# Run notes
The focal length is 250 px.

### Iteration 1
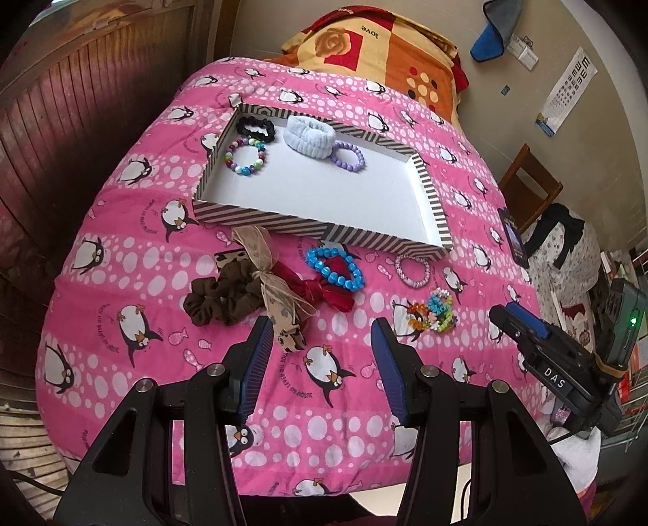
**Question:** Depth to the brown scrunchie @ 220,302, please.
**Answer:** Maybe 8.1 inches.

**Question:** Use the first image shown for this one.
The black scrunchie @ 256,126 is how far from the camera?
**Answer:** Its depth is about 14.0 inches.

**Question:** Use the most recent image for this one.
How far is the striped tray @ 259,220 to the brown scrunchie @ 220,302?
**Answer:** That's roughly 3.8 inches.


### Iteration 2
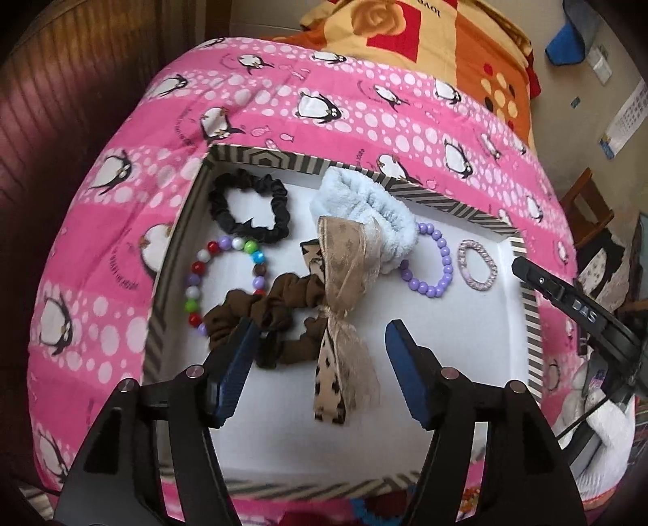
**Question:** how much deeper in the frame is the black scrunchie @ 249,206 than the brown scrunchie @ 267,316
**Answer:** by 1.8 inches

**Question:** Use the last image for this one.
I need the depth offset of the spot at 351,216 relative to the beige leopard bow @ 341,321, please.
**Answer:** Roughly 0.9 inches farther from the camera.

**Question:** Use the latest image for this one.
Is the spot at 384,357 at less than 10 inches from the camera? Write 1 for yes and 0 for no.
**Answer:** 1

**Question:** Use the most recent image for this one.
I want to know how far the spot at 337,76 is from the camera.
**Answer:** About 10.5 inches from the camera.

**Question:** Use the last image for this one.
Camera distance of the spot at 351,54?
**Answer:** I'd estimate 11.9 inches.

